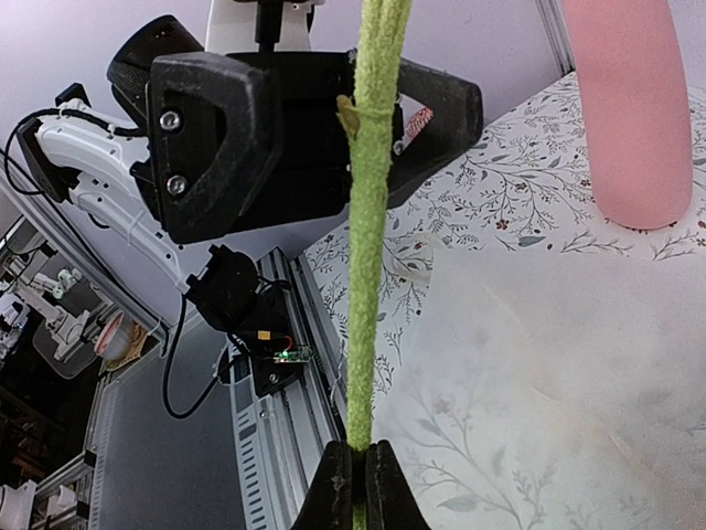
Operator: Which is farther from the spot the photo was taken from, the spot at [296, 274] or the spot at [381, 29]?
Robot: The spot at [296, 274] lies farther out.
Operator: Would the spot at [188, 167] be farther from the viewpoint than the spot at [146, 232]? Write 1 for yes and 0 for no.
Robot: 0
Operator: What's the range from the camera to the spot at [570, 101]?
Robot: Around 54.6 cm.
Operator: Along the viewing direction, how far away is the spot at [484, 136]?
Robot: Around 60.2 cm.
